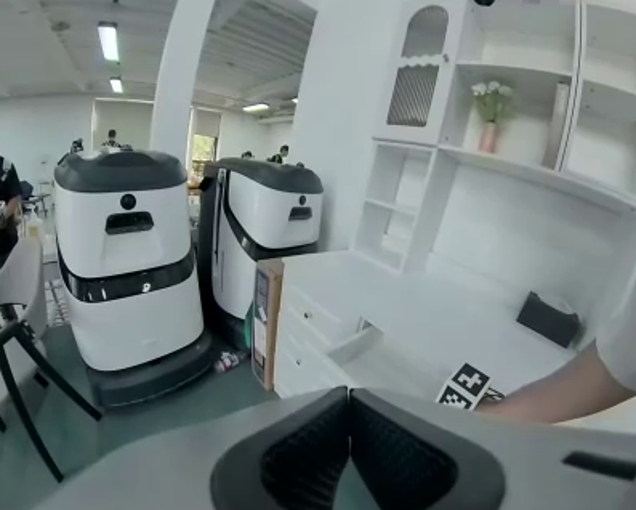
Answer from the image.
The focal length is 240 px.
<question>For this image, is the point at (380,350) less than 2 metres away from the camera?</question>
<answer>Yes</answer>
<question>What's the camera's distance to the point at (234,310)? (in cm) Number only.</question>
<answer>127.4</answer>
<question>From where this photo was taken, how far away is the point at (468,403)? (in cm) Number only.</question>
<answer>30.1</answer>
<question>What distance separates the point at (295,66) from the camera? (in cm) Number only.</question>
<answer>300.3</answer>
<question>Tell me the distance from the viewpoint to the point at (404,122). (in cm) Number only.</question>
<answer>81.5</answer>
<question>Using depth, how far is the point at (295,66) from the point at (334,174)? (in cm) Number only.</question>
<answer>273.9</answer>
